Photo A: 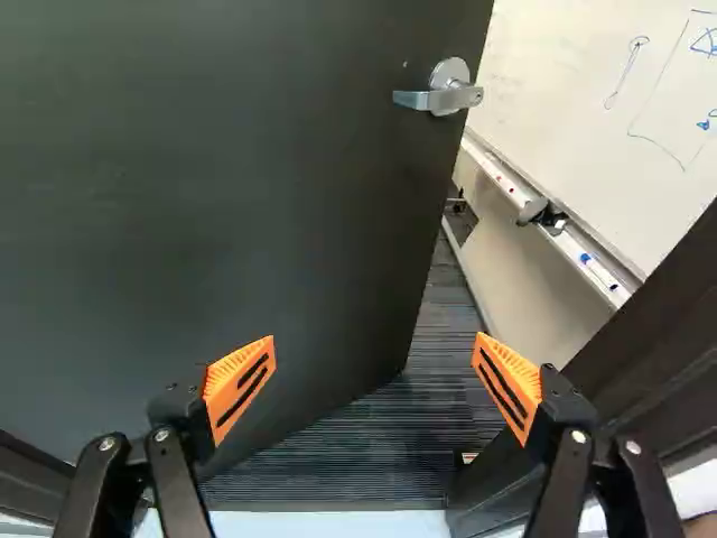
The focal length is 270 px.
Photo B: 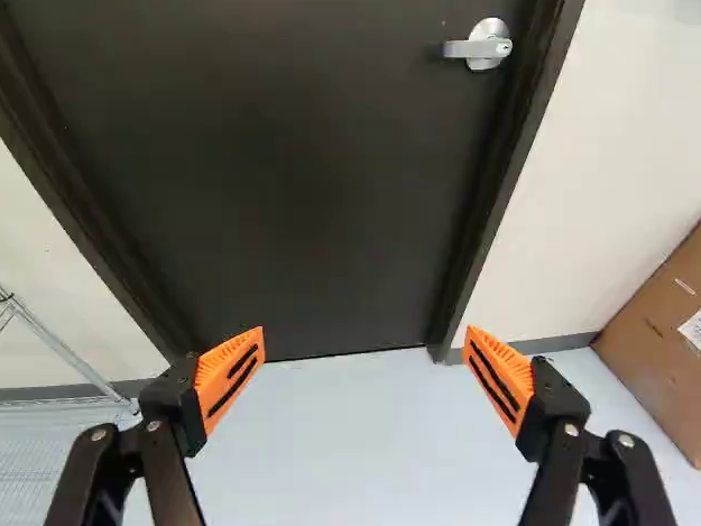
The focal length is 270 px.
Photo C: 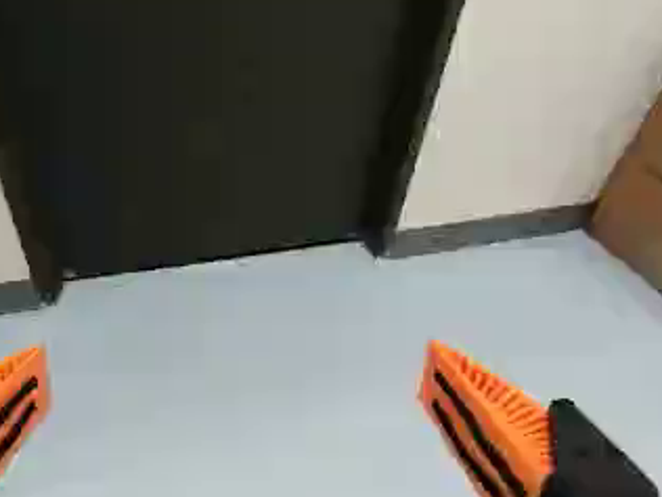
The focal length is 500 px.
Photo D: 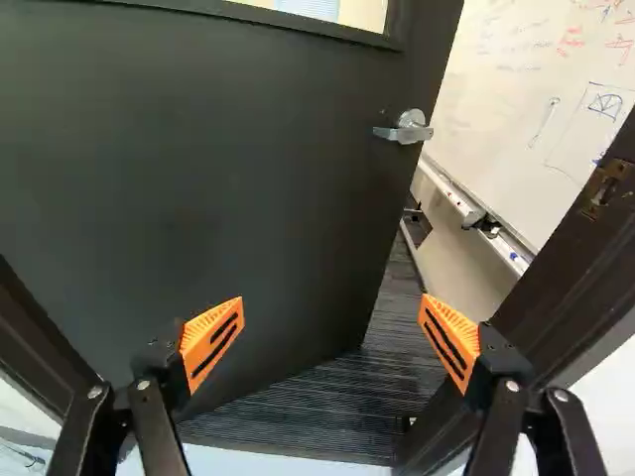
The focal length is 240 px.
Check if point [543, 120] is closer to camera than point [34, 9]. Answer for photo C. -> No.
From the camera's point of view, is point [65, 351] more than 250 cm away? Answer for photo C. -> No.
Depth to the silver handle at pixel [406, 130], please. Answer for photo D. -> The camera is 54.6 cm from the silver handle at pixel [406, 130].
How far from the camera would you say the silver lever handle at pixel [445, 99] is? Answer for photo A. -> About 41.0 cm from the camera.
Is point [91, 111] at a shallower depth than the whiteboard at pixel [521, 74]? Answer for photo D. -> Yes.
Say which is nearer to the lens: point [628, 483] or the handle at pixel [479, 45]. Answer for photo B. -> It looks like point [628, 483] is nearer.
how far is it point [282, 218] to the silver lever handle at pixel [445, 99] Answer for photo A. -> My estimate is 31.6 cm.
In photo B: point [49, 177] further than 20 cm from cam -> Yes.
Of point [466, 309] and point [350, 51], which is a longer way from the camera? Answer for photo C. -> Point [466, 309] is farther.
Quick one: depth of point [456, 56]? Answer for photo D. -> 132.6 cm, roughly.
